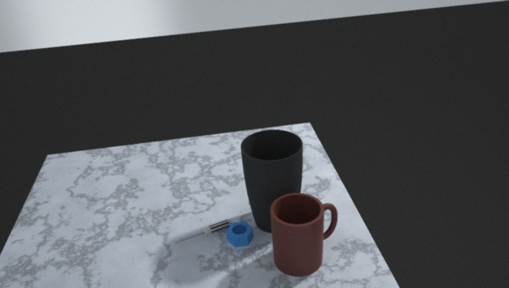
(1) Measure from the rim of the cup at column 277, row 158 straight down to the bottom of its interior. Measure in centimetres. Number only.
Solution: 15.0
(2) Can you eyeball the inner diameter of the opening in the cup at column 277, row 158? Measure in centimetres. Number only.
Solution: 9.5
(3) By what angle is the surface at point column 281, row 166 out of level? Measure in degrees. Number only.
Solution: 90
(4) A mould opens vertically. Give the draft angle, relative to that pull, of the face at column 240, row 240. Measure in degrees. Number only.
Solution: 0
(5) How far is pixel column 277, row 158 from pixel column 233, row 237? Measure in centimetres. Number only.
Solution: 15.5
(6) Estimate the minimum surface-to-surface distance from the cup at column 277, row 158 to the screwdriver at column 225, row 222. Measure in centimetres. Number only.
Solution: 3.9
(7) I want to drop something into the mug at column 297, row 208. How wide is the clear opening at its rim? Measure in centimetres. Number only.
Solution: 6.8
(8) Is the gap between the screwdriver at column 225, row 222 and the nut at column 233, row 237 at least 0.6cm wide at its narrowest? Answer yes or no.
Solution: yes
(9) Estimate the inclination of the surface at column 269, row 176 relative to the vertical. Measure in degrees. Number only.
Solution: 2
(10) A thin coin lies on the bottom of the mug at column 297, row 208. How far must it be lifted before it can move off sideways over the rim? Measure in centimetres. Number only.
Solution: 9.4
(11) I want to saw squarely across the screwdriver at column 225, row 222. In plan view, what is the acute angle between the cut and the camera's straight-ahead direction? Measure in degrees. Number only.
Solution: 26
